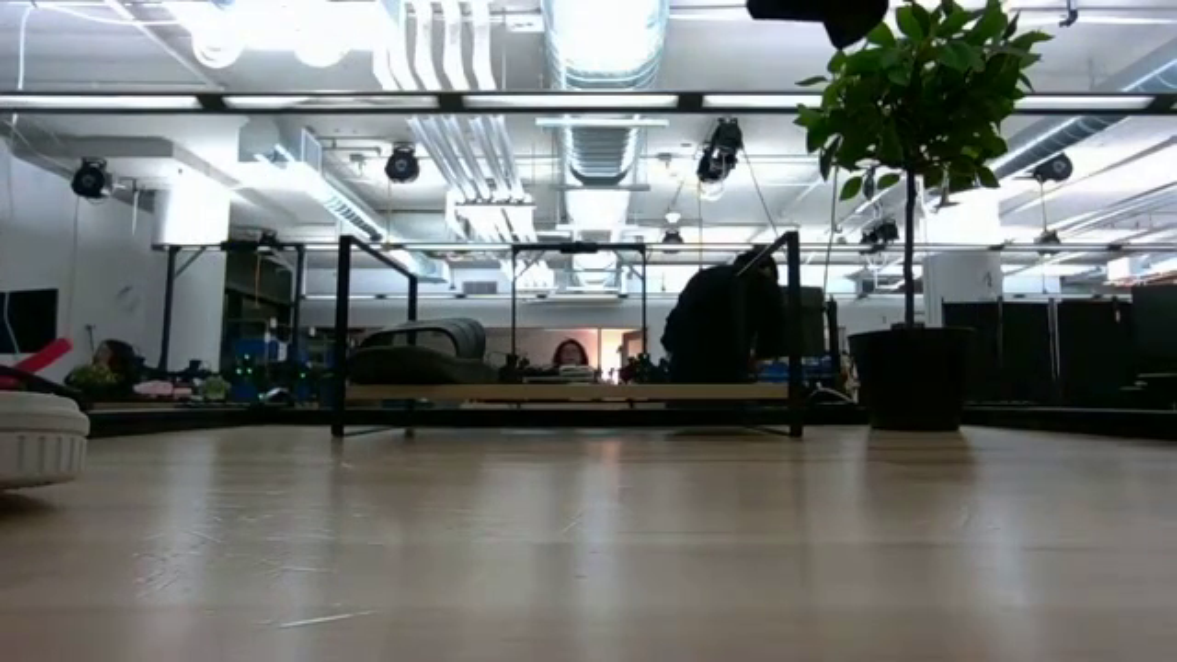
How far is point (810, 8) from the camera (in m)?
0.346
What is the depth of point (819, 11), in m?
0.347
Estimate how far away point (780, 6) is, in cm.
34.4
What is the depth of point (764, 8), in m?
0.344
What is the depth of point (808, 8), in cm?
34.6
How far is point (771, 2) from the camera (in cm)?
34.4
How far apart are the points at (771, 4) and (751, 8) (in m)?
0.012
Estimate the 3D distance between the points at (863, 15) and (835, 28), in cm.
6.4
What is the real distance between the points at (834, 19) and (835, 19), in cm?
0.1
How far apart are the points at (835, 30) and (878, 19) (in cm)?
3.6
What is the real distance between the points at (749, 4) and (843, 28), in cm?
11.3
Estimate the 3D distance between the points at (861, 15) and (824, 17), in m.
0.023
